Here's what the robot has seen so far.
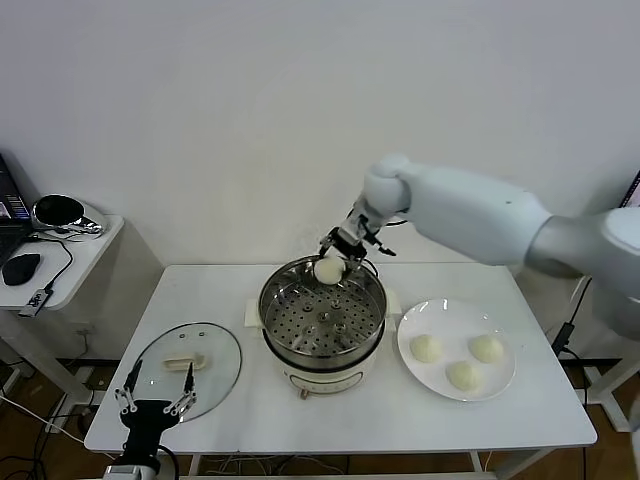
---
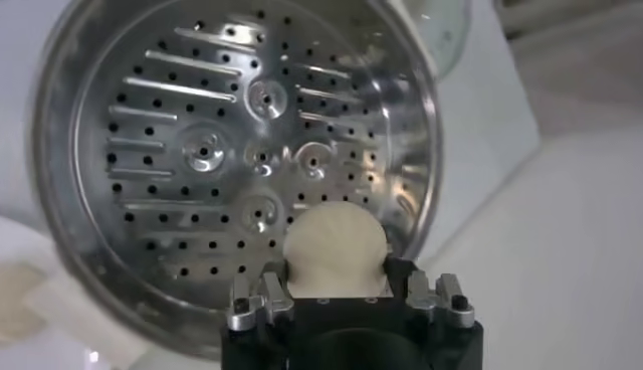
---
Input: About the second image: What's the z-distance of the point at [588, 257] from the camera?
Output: About 0.438 metres from the camera.
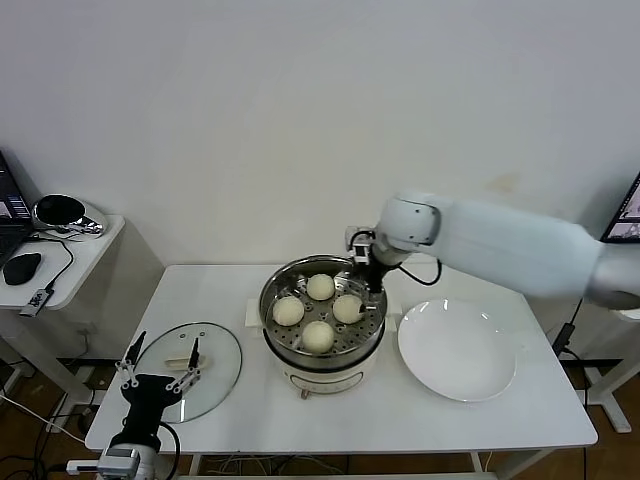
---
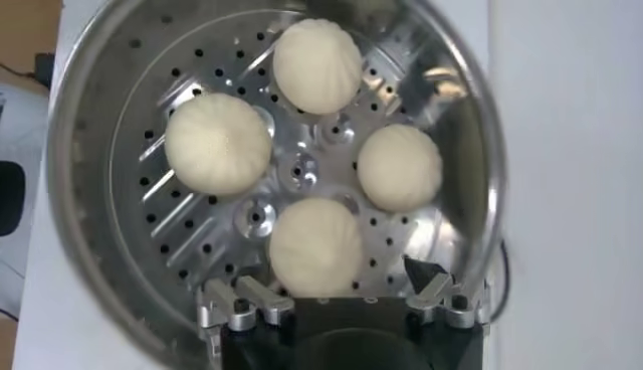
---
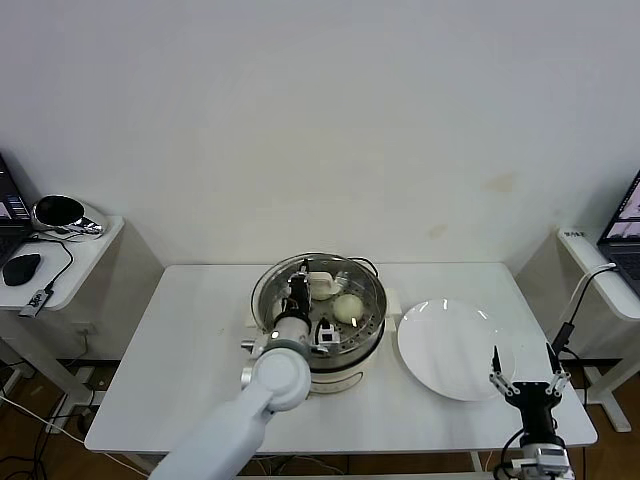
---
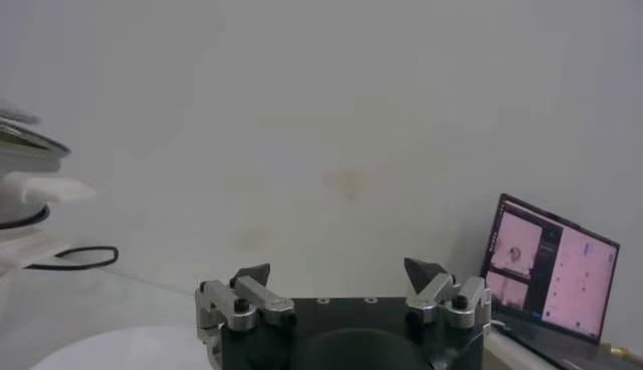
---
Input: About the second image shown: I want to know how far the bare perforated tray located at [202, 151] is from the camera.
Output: 0.279 metres, roughly.
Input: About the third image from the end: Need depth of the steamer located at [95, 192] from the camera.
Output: Somewhere near 0.215 metres.
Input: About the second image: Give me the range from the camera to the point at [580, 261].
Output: The depth is 0.438 metres.
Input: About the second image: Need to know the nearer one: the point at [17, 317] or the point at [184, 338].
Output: The point at [184, 338] is closer to the camera.
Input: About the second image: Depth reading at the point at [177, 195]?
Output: The depth is 0.274 metres.
